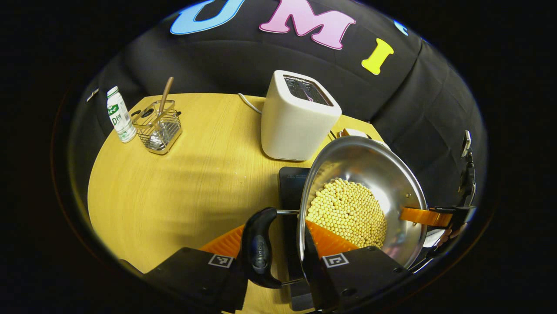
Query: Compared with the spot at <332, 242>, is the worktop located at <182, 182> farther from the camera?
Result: Yep.
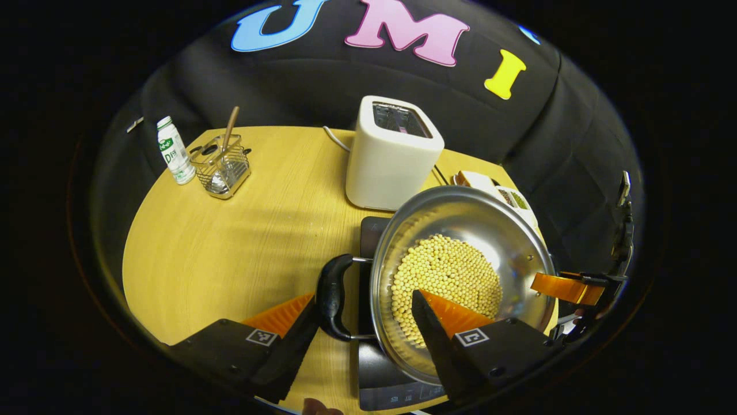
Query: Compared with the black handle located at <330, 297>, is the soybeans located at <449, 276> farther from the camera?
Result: Yep.
